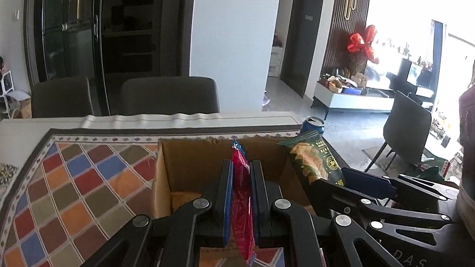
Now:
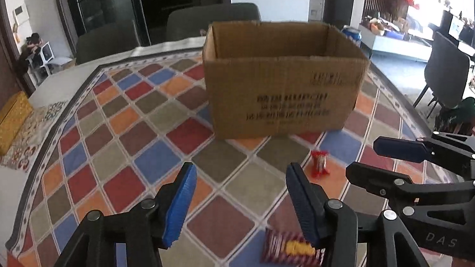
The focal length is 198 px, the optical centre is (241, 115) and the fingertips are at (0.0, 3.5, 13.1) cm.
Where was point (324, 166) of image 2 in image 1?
out of view
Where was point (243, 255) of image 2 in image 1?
out of view
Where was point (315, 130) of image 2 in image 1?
[271, 248]
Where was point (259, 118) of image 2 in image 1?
[214, 242]
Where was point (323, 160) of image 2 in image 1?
out of view
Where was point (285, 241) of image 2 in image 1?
out of view
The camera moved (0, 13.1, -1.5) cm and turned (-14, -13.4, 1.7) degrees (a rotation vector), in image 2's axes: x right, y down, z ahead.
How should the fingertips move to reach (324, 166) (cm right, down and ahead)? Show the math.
Same point in image 1: out of view, so can't triangulate
Depth: about 26.4 cm
Right of the camera: about 12.2 cm
Down from the camera: about 7.4 cm
From the fingertips = (right, down, depth) - fingertips = (12.2, 7.4, 26.4) - (0.0, 3.5, 13.1) = (12.2, 3.9, 13.3) cm
If I closed now, would that point be between the fingertips? no
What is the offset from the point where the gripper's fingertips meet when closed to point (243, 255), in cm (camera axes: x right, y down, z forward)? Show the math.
Same point in image 1: out of view, so can't triangulate
Depth: about 19.4 cm
Right of the camera: about 0.3 cm
Down from the camera: about 16.8 cm
From the fingertips = (right, down, depth) - fingertips = (0.3, 16.8, 19.4) - (0.0, 3.5, 13.1) = (0.3, 13.3, 6.3) cm
If I closed now, would that point be between the fingertips? no
